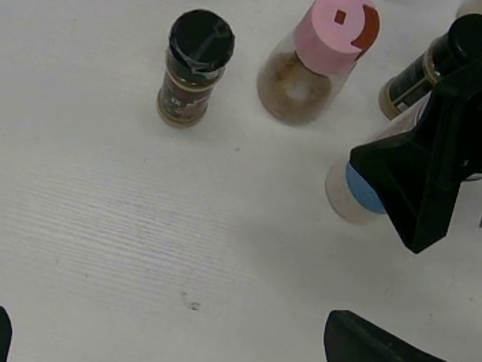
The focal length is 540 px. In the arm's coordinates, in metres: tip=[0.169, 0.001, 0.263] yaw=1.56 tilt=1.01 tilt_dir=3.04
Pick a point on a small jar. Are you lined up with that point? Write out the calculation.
Small jar: pixel (306, 70)
Where the gripper would land, going straight down: (133, 319)
Gap right in the image ≈ 0.113 m
Gap up in the image ≈ 0.170 m
Image right, in the arm's axes = (cos(yaw), sin(yaw)) = (cos(1.56), sin(1.56)) = (0.011, 1.000)
Image up, in the arm's axes = (-sin(yaw), cos(yaw)) = (-1.000, 0.011)
Move = gap right × image right + gap up × image up = 0.113 × (0.011, 1.000) + 0.170 × (-1.000, 0.011) = (-0.169, 0.115) m
New position = tip + move = (0.169, 0.001) + (-0.169, 0.115) = (0.000, 0.116) m
Length of the move = √((-0.169)² + 0.115²) = 0.204 m
Lined up (within 0.02 m)? 0.204 ≥ 0.02, so no
